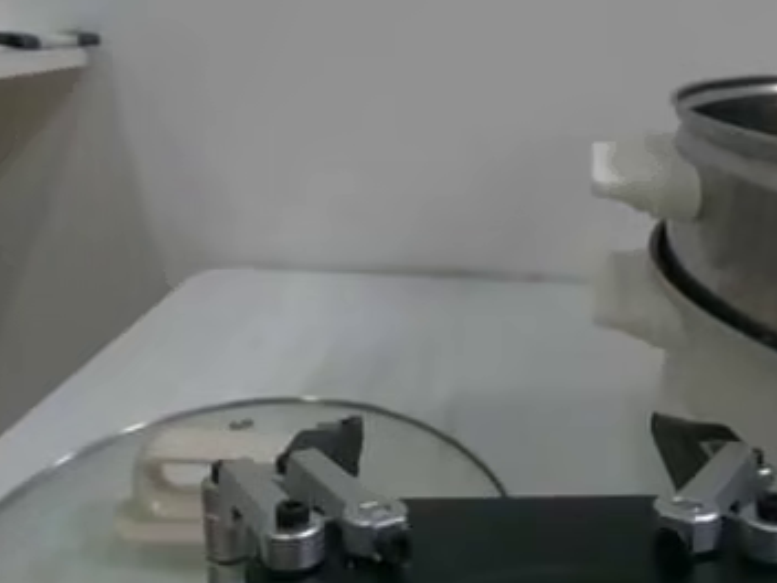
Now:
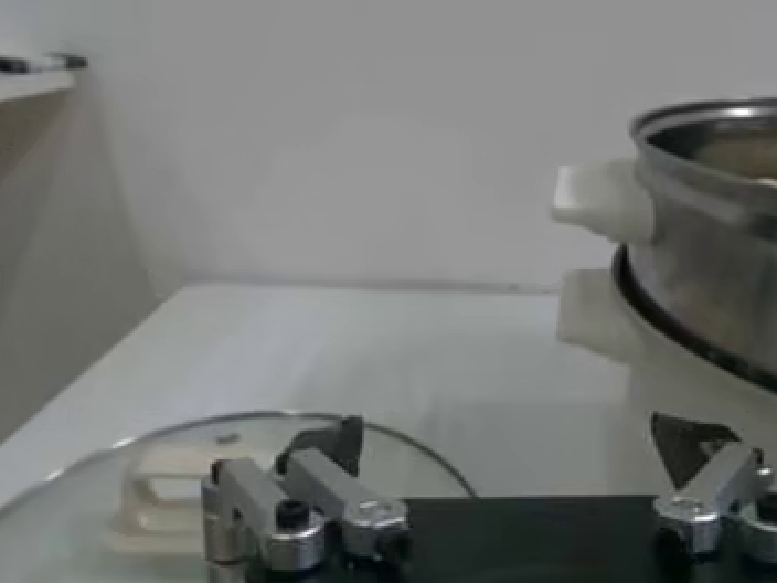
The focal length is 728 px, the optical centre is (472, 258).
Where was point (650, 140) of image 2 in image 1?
[695, 109]
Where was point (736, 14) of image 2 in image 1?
out of view
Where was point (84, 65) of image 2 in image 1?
[98, 42]
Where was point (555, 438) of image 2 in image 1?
[581, 428]
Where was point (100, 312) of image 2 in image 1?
[111, 296]
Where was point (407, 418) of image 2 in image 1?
[426, 406]
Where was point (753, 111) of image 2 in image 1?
out of view
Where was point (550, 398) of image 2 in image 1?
[575, 388]
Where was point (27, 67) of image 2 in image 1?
[39, 43]
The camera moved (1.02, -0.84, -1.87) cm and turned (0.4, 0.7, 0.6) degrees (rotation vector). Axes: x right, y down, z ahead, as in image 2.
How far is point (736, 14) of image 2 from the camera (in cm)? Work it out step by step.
Match in image 1: out of view, so can't triangulate
Depth ≈ 61.8 cm
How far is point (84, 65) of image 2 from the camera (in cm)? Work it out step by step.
Match in image 1: (98, 42)
Lens distortion: small
Corrected for the turn = (98, 42) rotated by (-0.4, -0.7, -0.6) degrees = (85, 50)
Parallax in y = 50 − 65 = -15 px
Pixels from centre = 50 − 258 = -208 px
Depth = (focal length × move down − pixels from centre × move ahead) ÷ parallax = (728 × (-0.84) − (-208) × (-1.87)) ÷ (-15) = (-611.52 − 388.96) ÷ (-15) = -1000.48 ÷ (-15) = 66.7 cm
